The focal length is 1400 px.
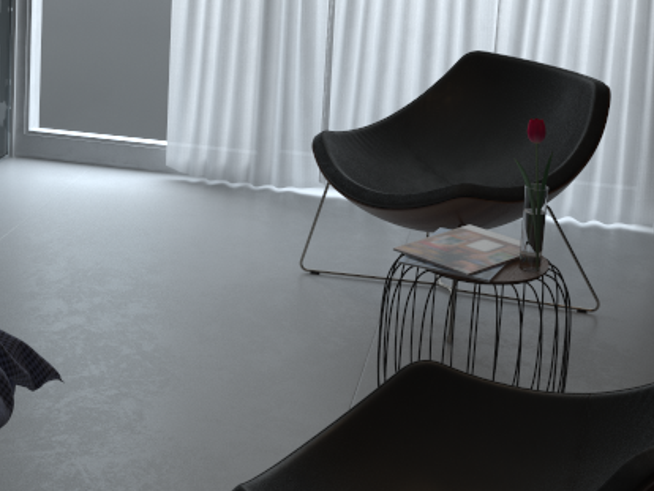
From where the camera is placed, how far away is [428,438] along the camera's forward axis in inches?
104

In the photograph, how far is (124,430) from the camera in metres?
3.38

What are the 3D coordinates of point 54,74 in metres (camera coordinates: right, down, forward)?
(-1.09, -0.67, 5.50)

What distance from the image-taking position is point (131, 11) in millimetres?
5371

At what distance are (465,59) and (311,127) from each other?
2.80ft

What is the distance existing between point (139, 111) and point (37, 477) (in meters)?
2.57

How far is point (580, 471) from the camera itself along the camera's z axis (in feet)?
8.30

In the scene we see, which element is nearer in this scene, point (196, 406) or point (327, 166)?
point (196, 406)

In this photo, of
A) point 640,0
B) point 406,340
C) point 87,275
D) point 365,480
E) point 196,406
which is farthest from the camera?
point 640,0

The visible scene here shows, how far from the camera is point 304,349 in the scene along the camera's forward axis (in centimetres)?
392

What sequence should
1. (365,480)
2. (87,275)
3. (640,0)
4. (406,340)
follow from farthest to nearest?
(640,0)
(87,275)
(406,340)
(365,480)

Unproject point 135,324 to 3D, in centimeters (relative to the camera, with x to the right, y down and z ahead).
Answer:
(-54, 22, 400)

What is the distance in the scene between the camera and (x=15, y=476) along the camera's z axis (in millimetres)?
3137

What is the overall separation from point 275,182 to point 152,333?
1.51 m

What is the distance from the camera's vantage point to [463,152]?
14.9 feet

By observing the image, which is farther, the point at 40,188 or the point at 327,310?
the point at 40,188

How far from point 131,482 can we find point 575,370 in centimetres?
136

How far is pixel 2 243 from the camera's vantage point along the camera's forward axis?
4562 mm

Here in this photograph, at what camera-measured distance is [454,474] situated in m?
2.59

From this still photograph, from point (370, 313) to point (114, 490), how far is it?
4.23 ft

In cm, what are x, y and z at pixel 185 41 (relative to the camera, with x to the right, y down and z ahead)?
(-54, -77, 524)

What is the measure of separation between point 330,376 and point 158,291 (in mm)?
746

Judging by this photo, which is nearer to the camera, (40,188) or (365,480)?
(365,480)
